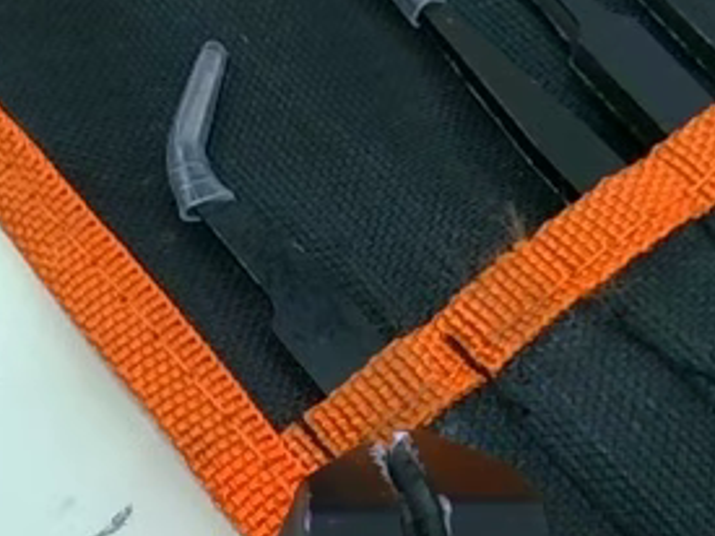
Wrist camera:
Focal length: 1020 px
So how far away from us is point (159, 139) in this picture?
Approximately 13.1 cm.
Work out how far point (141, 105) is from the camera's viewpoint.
Approximately 13.5 cm.
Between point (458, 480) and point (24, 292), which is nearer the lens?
Point (458, 480).
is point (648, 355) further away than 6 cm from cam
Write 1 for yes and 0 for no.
1
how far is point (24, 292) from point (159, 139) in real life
Approximately 2.7 cm.
